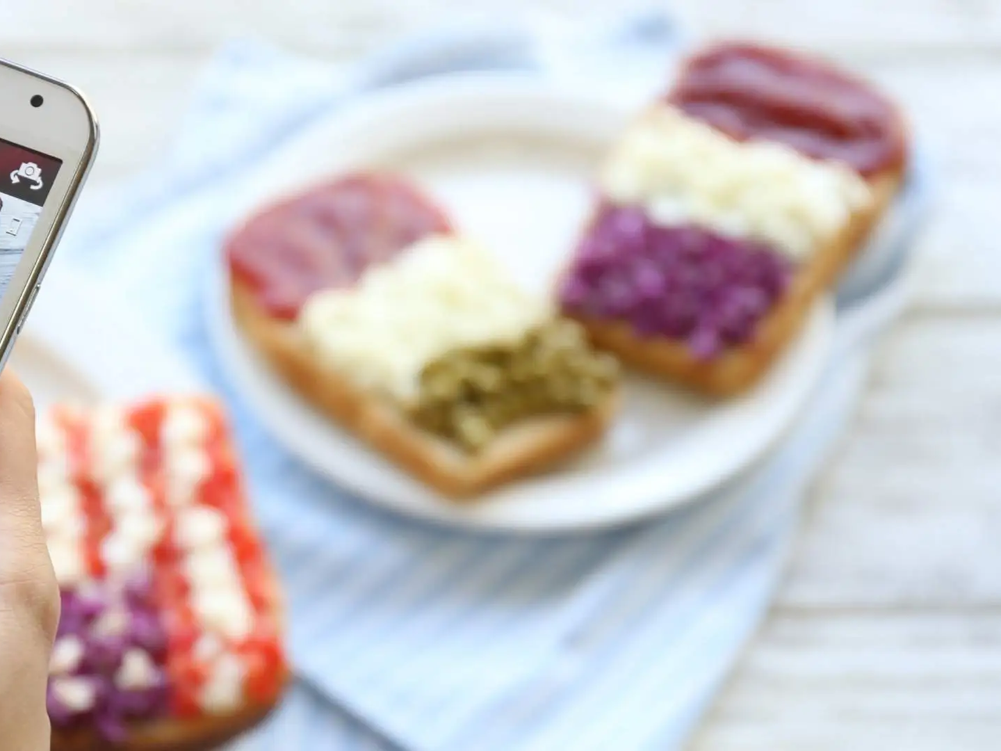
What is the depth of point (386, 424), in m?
0.73
